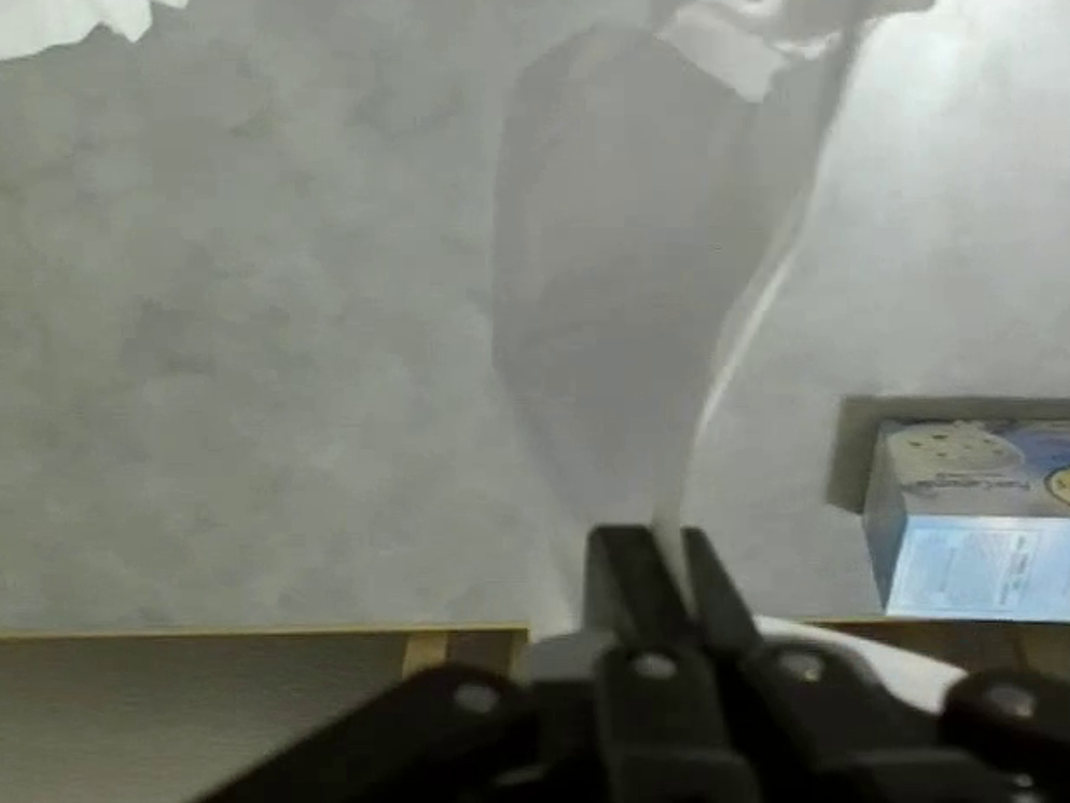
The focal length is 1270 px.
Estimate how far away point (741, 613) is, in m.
0.141
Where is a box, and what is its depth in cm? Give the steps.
Location: (1027, 517)
Opposite edges: (1027, 619), (1033, 422)
Size in pixels = sqrt((1033 - 1027)^2 + (619 - 422)^2) = 197 px
True size ≈ 10.0 cm
Distance from the camera = focal length * true size / size in pixels = 1270 * 10.0 / 197 = 64.5 cm
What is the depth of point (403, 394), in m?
0.705
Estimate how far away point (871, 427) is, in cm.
68.0
